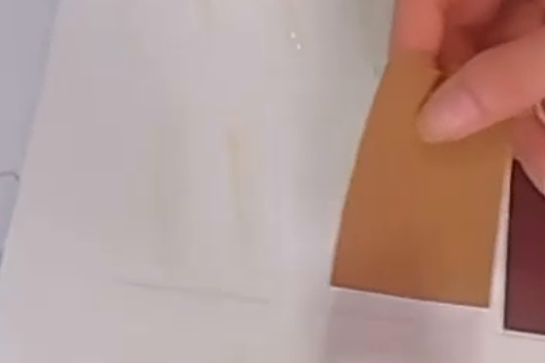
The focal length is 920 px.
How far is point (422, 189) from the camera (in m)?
0.27
